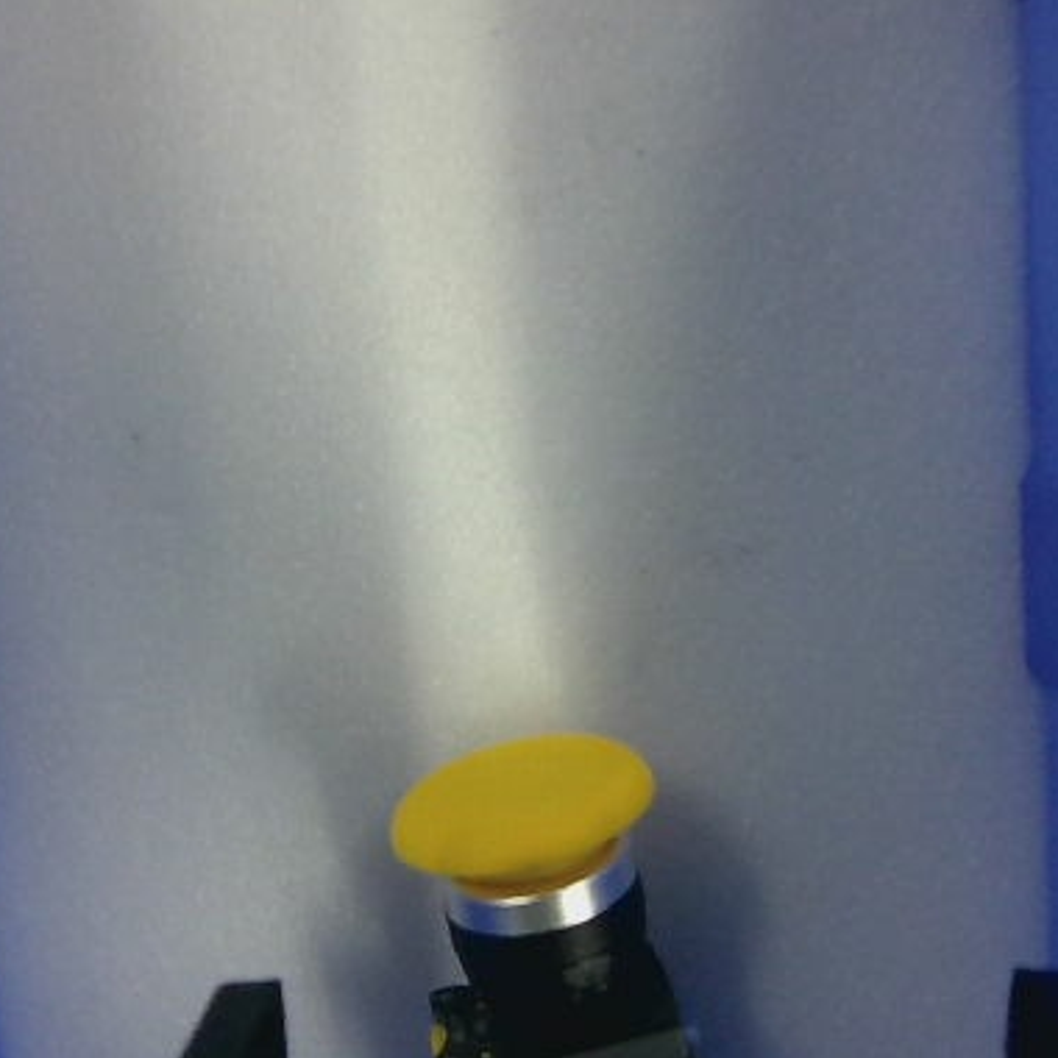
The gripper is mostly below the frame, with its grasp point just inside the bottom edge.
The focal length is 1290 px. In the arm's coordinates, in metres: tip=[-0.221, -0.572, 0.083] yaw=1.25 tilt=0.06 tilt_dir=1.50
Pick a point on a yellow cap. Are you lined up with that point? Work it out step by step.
Yellow cap: at (519, 817)
Going straight down, the gripper lands at: (620, 947)
Offset right in the picture ~ -0.015 m
Offset up in the picture ~ 0.018 m
Picture right, in the arm's axes = (cos(yaw), sin(yaw)) = (cos(1.25), sin(1.25)) = (0.315, 0.949)
Picture up, in the arm's axes = (-sin(yaw), cos(yaw)) = (-0.949, 0.315)
Move = offset right * picture right + offset up * picture up = -0.015 * (0.315, 0.949) + 0.018 * (-0.949, 0.315) = (-0.022, -0.009) m
Goal = tip + move = (-0.221, -0.572) + (-0.022, -0.009) = (-0.243, -0.581) m
Length of the move = sqrt((-0.022)**2 + (-0.009)**2) = 0.024 m
Lined up (within 0.02 m)? 0.024 >= 0.02, so no
